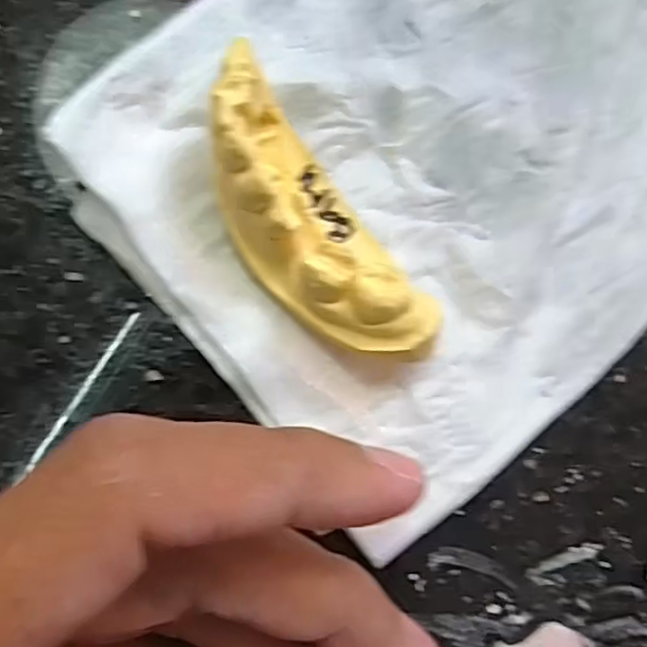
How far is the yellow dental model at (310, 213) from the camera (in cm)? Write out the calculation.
Opposite edges: (221, 64), (427, 351)
True size ≈ 6.5 cm
Apparent size = √((427 - 221)² + (351 - 64)²) = 353 px
Focal length ≈ 660 px
Depth = focal length × true size / apparent size = 660 × 6.5 / 353 = 12.2 cm
